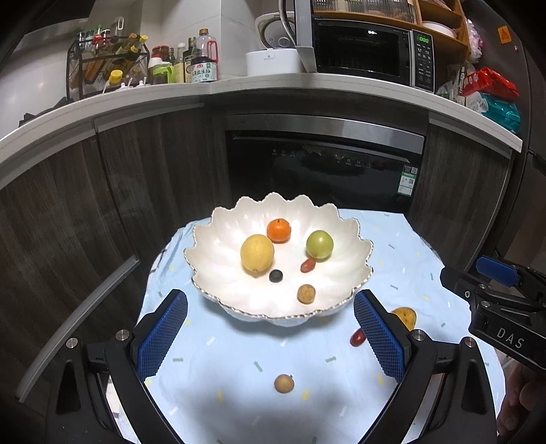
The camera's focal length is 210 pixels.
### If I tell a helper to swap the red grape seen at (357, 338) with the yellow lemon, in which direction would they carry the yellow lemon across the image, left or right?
right

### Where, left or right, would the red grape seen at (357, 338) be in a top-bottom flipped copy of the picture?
right

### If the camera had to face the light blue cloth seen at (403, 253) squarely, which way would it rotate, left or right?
right

